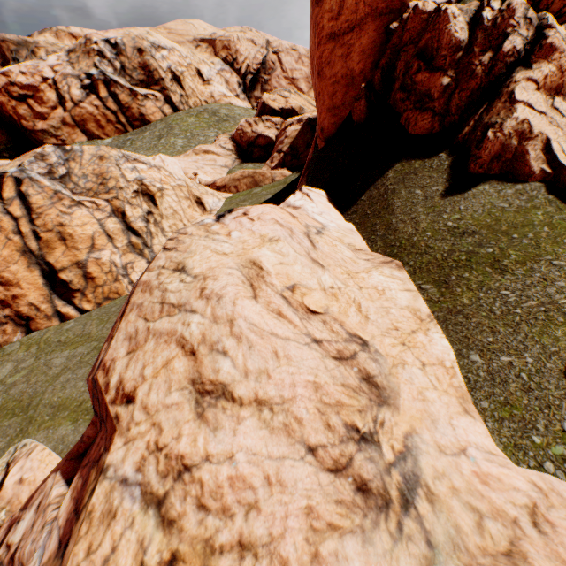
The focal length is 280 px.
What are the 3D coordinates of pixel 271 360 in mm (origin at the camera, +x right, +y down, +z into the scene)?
(-115, 748, 2736)

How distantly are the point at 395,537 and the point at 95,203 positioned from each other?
1782 centimetres

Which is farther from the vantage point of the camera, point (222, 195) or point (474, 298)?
point (222, 195)

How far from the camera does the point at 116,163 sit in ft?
53.9

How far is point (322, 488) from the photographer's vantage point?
2.28 meters

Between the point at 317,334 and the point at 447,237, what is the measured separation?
9.29 feet

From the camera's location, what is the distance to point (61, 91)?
44.3 meters

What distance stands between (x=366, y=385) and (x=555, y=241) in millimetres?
3214

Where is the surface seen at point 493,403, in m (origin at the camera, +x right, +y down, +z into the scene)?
(2.11, 1.21, 2.83)

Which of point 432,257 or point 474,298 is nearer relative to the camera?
point 474,298

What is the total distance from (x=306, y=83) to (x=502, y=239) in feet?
279

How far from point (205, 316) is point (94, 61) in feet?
205

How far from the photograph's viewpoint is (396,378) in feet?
9.62

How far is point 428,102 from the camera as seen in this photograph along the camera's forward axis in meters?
5.82

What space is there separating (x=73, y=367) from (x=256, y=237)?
36.5 feet

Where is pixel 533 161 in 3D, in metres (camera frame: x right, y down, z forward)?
(3.87, -1.88, 4.37)

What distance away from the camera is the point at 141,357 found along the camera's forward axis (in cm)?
280

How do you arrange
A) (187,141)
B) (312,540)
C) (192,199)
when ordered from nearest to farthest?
1. (312,540)
2. (192,199)
3. (187,141)

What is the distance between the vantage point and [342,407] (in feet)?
8.73

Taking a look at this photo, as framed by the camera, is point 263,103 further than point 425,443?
Yes

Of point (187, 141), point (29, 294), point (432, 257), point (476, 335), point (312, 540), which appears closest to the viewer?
point (312, 540)

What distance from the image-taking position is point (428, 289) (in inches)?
155

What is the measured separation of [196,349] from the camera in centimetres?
267
